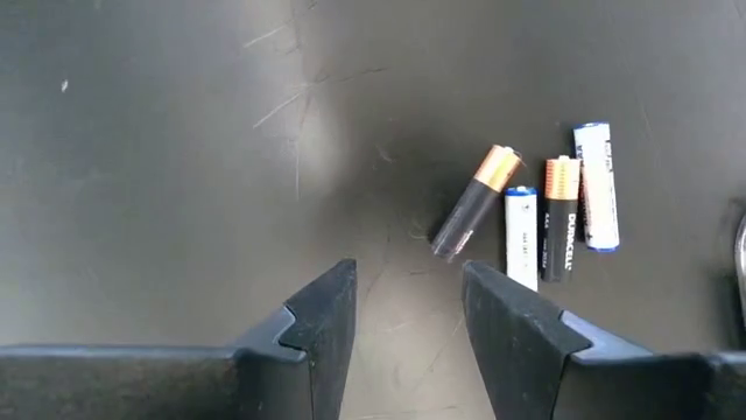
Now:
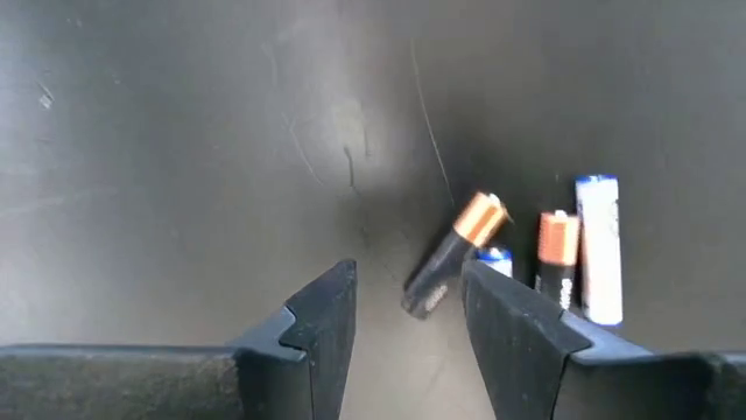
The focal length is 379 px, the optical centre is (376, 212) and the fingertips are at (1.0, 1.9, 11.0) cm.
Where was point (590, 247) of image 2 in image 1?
[589, 184]
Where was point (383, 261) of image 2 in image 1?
[404, 218]
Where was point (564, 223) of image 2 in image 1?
[567, 165]
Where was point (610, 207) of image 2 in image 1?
[605, 145]
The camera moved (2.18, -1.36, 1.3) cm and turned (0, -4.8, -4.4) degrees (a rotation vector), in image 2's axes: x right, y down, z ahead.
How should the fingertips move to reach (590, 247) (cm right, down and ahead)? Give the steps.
Match in image 1: (589, 184)
Lens distortion: small
With the camera's turn undone = (589, 184) rotated by (0, 4.8, 4.4) degrees = (635, 201)
Shift in y = 201 − 247 = -46 px
Pixels from centre = 201 − 212 = -11 px
Depth = (focal length × move down − pixels from centre × move ahead) ÷ shift = (379 × (-1.36) − (-11) × 1.3) ÷ (-46) = (-515.44 − (-14.3)) ÷ (-46) = -501.14 ÷ (-46) = 10.9 cm
Right of the camera = (x − centre x) × depth ÷ focal length = (590 − 376) × 10.9 ÷ 379 = 6.2 cm
Down from the camera = (y − centre y) × depth ÷ focal length = (247 − 212) × 10.9 ÷ 379 = 1.0 cm
From the fingertips = (right, down, depth) − fingertips = (6.2, 1.0, 10.9) − (1.0, 1.9, 11.0) = (5.2, -0.9, -0.1) cm
Between the fingers? no
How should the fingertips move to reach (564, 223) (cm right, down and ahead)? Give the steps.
Match in image 1: (567, 165)
Lens distortion: small
With the camera's turn undone = (567, 165) rotated by (0, 4.8, 4.4) degrees = (612, 179)
Shift in x = 612 − 564 = 48 px
Pixels from centre = 612 − 376 = 236 px
Depth = (focal length × move right − pixels from centre × move ahead) ÷ shift = (379 × 2.18 − 236 × 1.3) ÷ 48 = (826.22 − 306.8) ÷ 48 = 519.42 ÷ 48 = 10.8 cm
Right of the camera = (x − centre x) × depth ÷ focal length = (564 − 376) × 10.8 ÷ 379 = 5.4 cm
Down from the camera = (y − centre y) × depth ÷ focal length = (223 − 212) × 10.8 ÷ 379 = 0.3 cm
From the fingertips = (right, down, depth) − fingertips = (5.4, 0.3, 10.8) − (1.0, 1.9, 11.0) = (4.4, -1.6, -0.2) cm
Between the fingers? maybe
